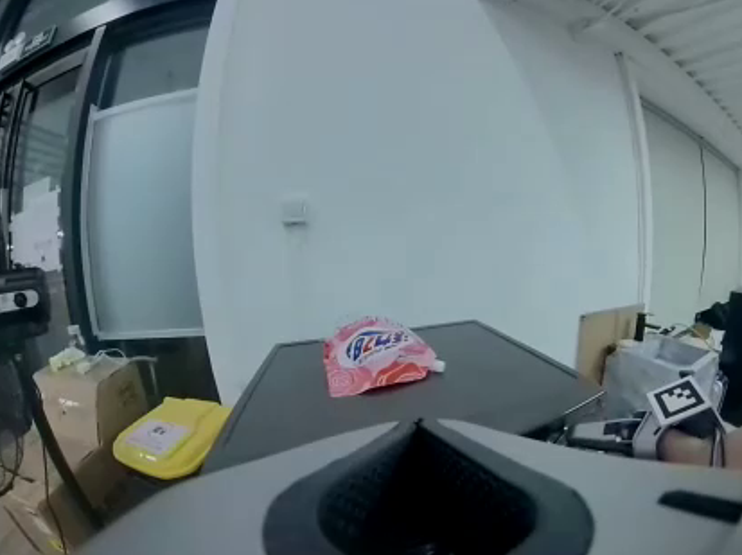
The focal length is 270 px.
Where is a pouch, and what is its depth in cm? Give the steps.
Position in the image: (378, 354)
Opposite edges: (323, 366), (423, 341)
Size in pixels = sqrt((423 - 323)^2 + (366 - 341)^2) = 103 px
Real size: about 21.3 cm
Distance from the camera = focal length * real size / size in pixels = 270 * 21.3 / 103 = 55.8 cm
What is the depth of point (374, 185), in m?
0.957
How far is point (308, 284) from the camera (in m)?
0.946
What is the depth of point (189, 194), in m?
1.044
